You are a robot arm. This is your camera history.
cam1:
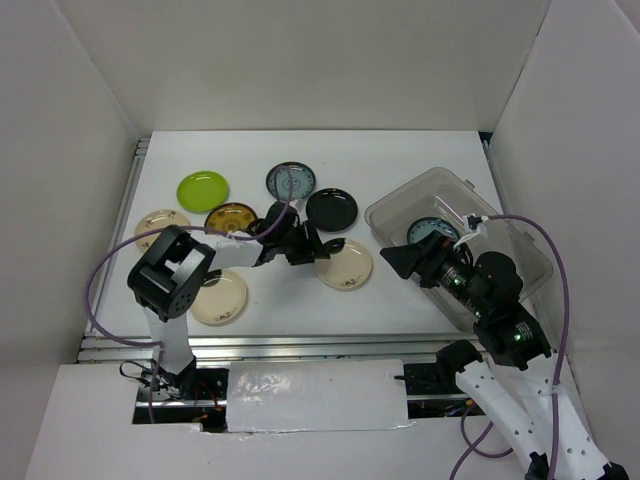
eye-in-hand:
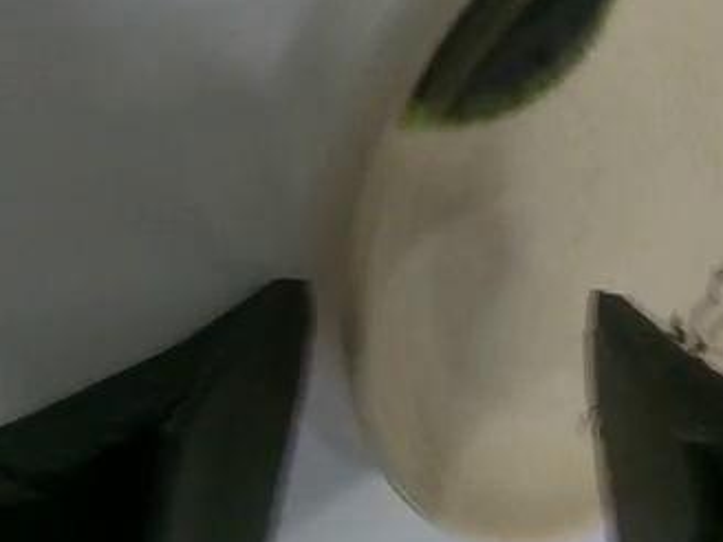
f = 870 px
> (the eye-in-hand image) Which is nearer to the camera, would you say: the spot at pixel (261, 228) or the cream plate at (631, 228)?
The spot at pixel (261, 228).
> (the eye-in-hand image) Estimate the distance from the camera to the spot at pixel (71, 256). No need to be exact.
13 cm.
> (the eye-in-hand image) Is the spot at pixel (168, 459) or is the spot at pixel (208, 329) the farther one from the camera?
The spot at pixel (208, 329).
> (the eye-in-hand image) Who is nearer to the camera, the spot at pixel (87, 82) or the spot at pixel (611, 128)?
The spot at pixel (87, 82).
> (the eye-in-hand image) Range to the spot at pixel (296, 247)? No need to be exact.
15 cm.
